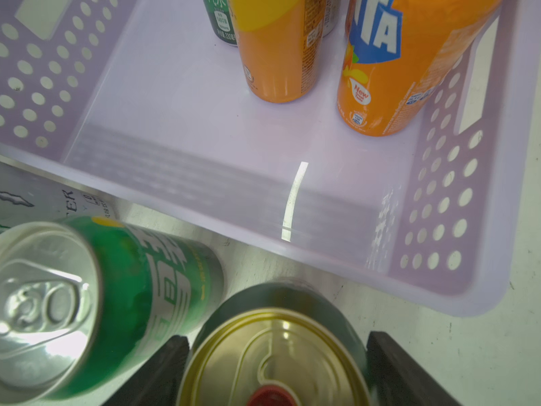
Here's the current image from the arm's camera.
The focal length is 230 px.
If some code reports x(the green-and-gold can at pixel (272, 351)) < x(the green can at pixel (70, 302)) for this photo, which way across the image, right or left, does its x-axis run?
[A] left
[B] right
A

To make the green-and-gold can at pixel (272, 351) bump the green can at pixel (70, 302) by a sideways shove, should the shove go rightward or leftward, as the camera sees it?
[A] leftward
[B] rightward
A

